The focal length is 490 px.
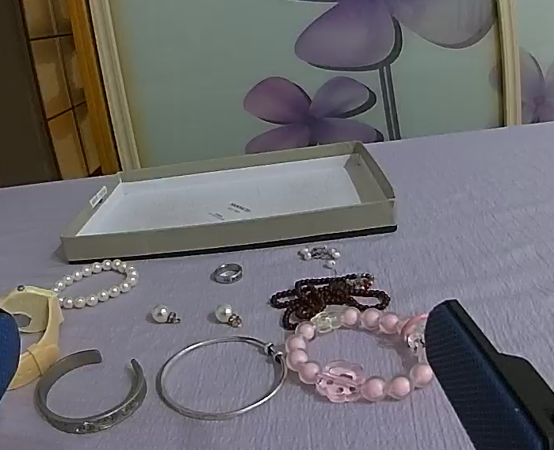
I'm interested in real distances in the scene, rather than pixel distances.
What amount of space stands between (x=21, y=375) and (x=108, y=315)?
0.087 meters

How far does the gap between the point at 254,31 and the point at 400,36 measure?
292mm

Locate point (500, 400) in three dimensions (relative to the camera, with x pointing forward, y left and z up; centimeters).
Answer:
(7.8, -4.1, -3.3)

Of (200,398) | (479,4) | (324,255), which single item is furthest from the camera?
(479,4)

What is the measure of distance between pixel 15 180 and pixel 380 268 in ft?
7.761

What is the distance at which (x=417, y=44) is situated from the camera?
0.903 m

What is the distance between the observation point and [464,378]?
94 mm

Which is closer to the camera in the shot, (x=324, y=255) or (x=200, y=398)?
(x=200, y=398)

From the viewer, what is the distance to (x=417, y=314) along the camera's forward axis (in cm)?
27.1

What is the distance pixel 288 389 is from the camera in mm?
253

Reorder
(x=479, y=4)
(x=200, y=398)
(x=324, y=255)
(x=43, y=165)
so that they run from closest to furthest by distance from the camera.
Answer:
1. (x=200, y=398)
2. (x=324, y=255)
3. (x=479, y=4)
4. (x=43, y=165)

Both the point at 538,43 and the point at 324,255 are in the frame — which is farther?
the point at 538,43

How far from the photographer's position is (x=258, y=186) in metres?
0.546

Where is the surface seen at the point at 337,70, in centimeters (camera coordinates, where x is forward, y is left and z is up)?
(92.7, -12.3, 30.2)

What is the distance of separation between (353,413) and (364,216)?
19.7 cm

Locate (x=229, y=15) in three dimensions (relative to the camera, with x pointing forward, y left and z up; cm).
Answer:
(88.3, 8.7, 40.4)

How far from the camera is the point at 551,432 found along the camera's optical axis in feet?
0.219

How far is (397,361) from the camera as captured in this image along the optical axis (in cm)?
26.1

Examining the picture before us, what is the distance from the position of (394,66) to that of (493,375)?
0.927m

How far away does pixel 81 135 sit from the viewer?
10.465 feet

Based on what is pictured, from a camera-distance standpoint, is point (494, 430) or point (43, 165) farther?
point (43, 165)

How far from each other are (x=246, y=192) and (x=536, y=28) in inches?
31.71

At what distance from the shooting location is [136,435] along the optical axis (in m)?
0.229
